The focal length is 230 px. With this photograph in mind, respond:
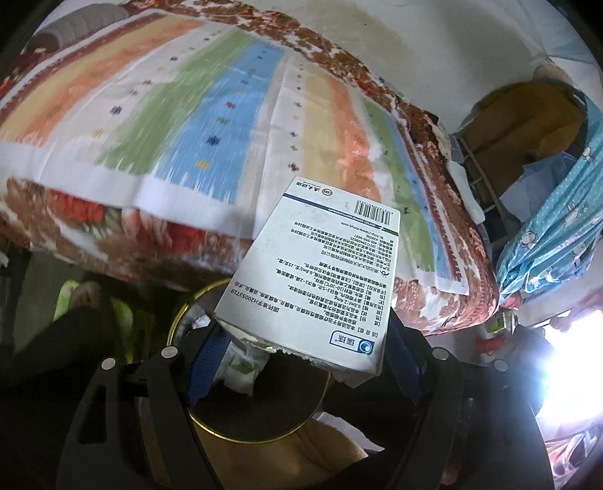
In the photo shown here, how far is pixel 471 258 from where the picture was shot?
0.699 metres

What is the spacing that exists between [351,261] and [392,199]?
49.8 centimetres

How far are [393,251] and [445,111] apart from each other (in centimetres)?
157.0

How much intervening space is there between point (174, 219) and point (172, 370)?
0.223 meters

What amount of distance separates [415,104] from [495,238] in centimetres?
91.2

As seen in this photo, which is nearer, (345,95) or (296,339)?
(296,339)

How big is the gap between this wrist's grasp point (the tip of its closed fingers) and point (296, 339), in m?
0.048

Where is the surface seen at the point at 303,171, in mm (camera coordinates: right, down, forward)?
(-2, -136, 388)

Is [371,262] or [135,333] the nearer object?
[371,262]

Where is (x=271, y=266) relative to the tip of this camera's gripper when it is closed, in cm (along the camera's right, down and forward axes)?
(-1.4, -2.8, -3.2)

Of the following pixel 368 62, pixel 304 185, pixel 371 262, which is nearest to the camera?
pixel 371 262

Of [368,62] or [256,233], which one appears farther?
[368,62]

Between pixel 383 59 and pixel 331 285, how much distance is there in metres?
1.382

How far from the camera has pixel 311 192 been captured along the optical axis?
12.8 cm

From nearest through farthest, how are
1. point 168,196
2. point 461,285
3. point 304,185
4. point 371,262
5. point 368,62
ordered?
point 371,262
point 304,185
point 168,196
point 461,285
point 368,62

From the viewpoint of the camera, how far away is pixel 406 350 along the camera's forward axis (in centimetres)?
7.6

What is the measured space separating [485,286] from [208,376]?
3.090ft

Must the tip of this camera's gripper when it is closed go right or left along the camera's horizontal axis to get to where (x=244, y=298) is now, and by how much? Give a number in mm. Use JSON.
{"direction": "left", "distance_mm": 24}

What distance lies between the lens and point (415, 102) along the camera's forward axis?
109.2cm

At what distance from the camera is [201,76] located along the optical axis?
352 mm

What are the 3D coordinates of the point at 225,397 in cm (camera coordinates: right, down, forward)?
(-15.6, 29.1, 36.7)

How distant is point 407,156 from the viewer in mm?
795

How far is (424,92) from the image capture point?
3.332ft

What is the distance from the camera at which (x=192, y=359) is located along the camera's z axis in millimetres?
69

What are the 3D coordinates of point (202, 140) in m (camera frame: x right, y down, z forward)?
(-0.155, -0.164, 0.297)

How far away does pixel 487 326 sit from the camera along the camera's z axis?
2.208 meters

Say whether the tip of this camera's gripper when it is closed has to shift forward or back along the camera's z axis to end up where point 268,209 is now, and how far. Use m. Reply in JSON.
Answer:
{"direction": "forward", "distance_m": 0.181}
